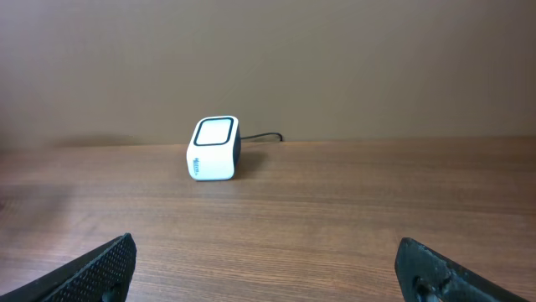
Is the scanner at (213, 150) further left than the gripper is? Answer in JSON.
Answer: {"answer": true}
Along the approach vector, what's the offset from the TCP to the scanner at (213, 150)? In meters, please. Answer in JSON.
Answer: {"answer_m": 0.381}
